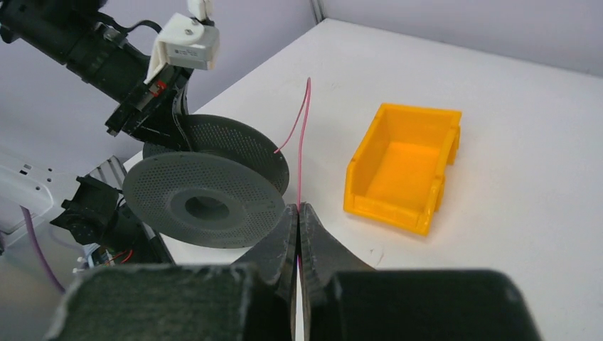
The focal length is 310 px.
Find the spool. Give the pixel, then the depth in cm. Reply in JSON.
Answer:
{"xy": [202, 199], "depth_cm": 36.6}

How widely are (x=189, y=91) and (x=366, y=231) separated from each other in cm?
62.7

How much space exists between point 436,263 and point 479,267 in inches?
1.94

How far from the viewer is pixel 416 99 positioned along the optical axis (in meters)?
0.587

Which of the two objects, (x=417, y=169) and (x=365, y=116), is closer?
(x=417, y=169)

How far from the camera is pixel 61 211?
1.489ft

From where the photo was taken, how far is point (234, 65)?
0.864 metres

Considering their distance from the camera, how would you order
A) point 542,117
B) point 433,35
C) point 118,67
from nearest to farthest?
1. point 118,67
2. point 542,117
3. point 433,35

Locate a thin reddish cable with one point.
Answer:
[300,158]

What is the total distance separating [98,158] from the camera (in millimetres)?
768

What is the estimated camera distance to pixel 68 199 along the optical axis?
1.512 ft

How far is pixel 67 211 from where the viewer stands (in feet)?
1.507

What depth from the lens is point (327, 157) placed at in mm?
559

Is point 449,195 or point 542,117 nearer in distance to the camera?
point 449,195

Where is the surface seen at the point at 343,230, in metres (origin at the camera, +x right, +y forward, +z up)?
(0.062, 0.458, -0.085)

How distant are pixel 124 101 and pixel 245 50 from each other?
24.92 inches

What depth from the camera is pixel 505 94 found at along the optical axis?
529 mm

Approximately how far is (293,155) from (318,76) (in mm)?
252

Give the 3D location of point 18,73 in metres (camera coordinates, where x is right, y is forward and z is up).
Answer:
(-0.563, 0.605, 0.198)
